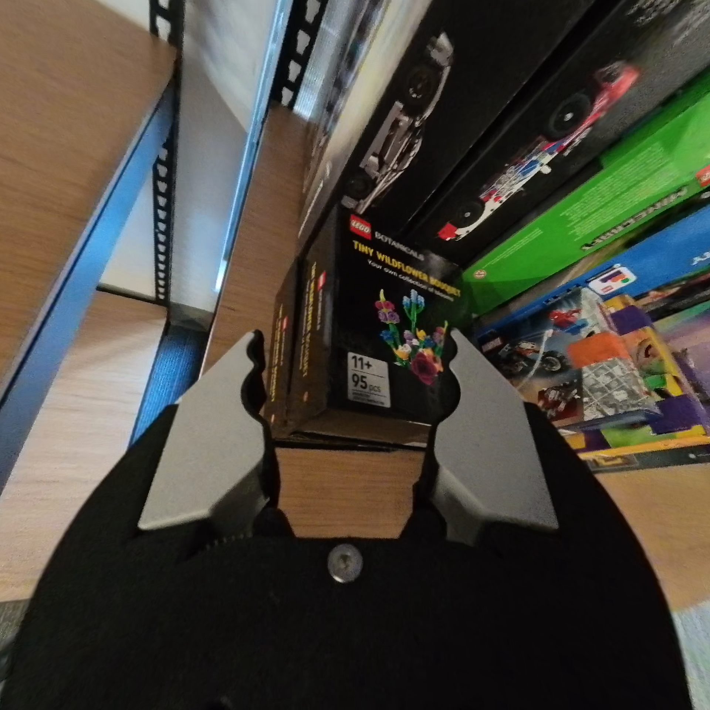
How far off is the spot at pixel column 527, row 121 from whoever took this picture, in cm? Depth: 18.5 cm.
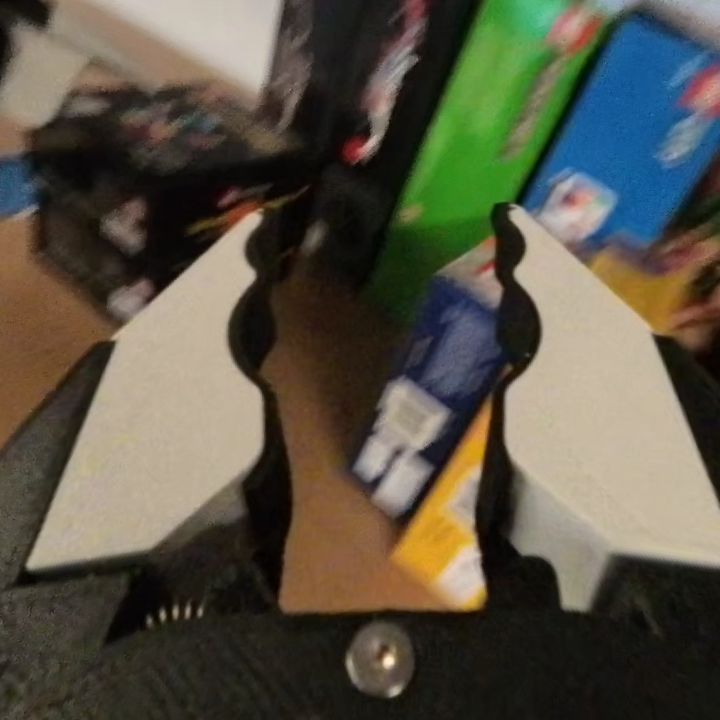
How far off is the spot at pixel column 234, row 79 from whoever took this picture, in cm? Depth: 77.4 cm.
